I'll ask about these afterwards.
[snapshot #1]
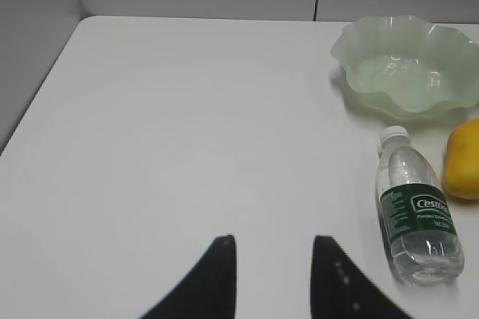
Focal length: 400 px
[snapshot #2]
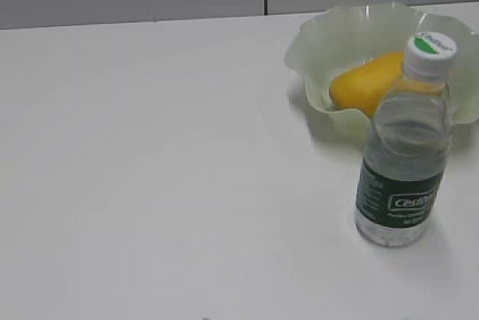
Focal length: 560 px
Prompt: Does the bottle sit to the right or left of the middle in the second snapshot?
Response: right

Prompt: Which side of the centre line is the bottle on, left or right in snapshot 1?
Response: right

